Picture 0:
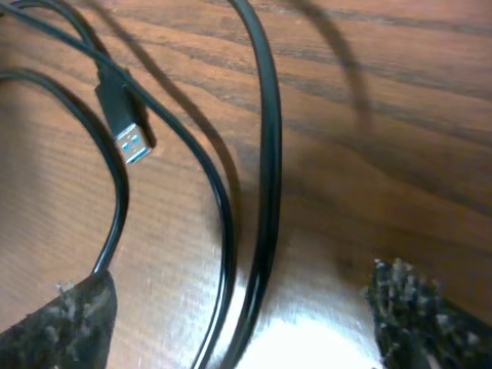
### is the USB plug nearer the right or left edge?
left

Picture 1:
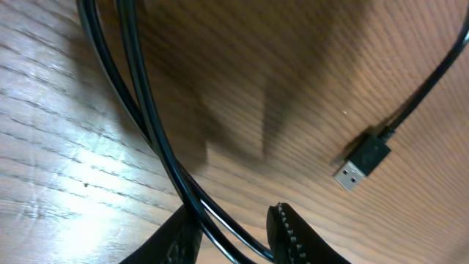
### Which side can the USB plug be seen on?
right

